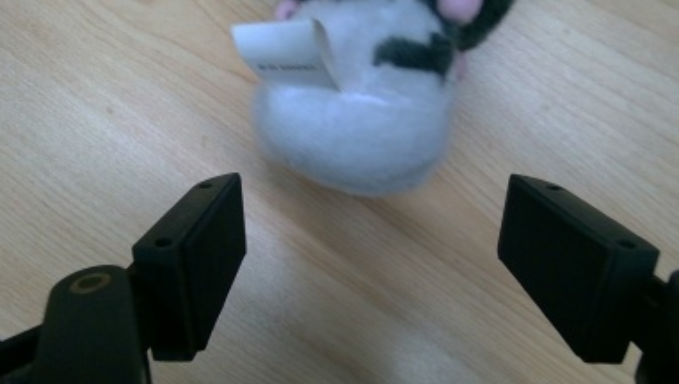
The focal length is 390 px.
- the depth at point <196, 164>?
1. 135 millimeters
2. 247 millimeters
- 1
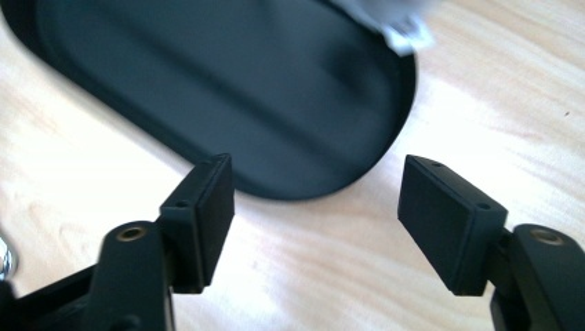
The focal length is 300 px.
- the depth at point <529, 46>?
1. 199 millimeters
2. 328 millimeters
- 1
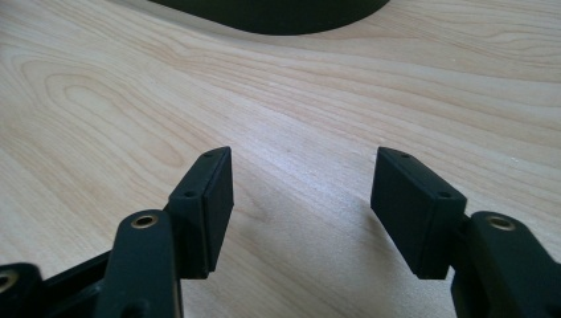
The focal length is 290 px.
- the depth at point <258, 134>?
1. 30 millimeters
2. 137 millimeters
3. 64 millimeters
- 2
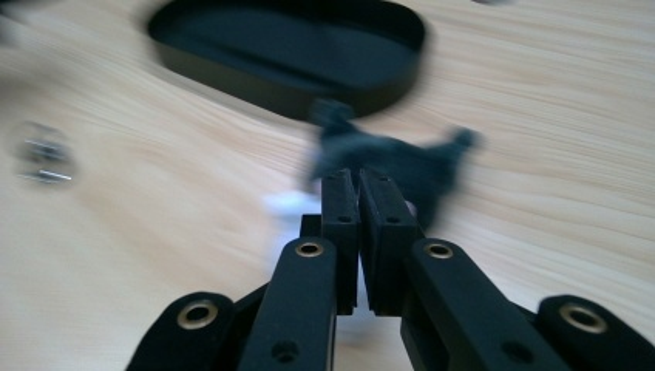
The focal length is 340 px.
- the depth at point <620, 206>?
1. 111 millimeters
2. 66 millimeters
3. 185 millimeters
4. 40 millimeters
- 3
